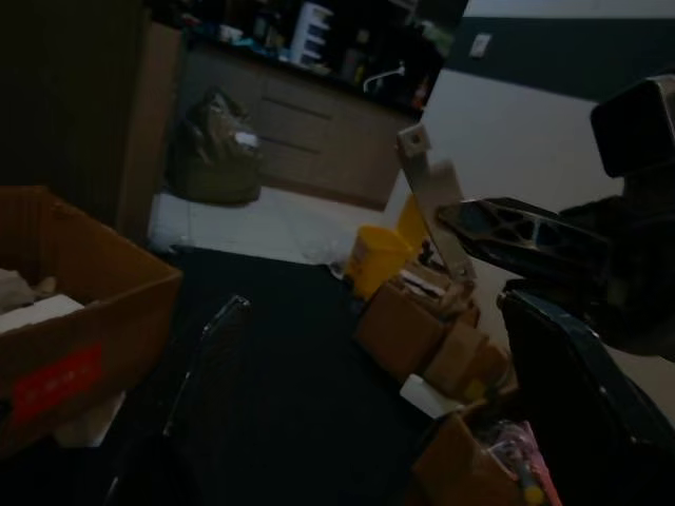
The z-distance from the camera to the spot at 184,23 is 731 millimetres.
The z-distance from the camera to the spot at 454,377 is 1137 millimetres.
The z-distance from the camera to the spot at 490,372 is 1153 millimetres.
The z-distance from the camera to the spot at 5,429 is 448 millimetres.
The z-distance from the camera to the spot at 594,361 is 76 millimetres.
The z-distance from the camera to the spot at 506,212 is 159 millimetres.
